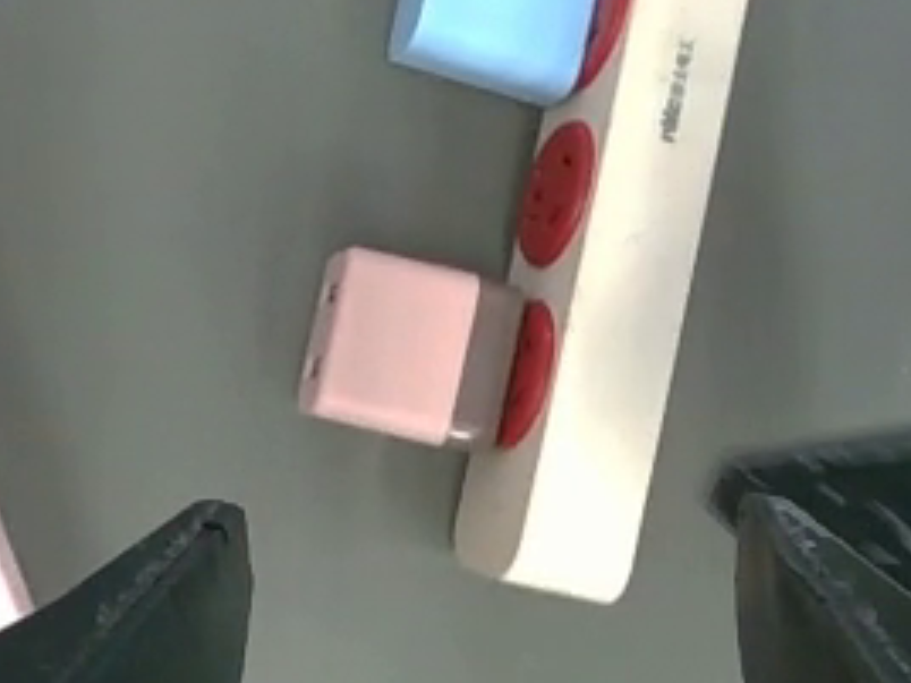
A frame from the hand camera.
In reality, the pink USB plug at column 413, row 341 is 4.6 cm wide.
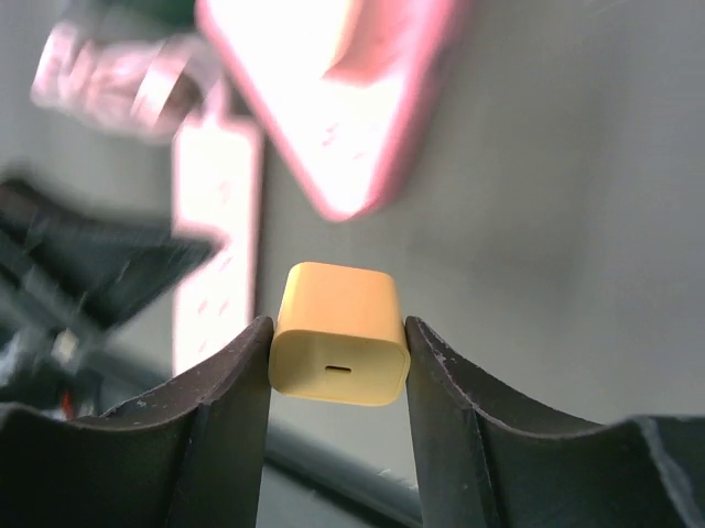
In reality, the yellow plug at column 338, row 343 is 3.8 cm wide.
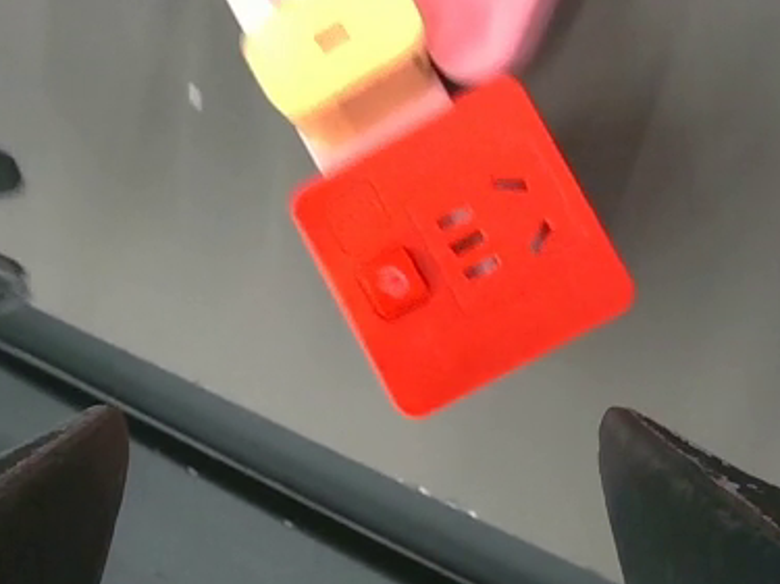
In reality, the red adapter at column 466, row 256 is 5.8 cm wide.
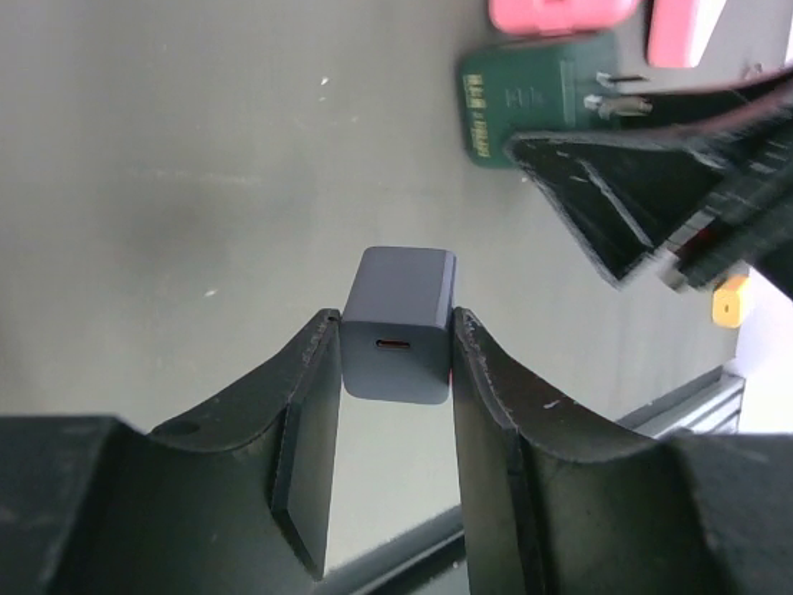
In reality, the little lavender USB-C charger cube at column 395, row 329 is 2.6 cm wide.
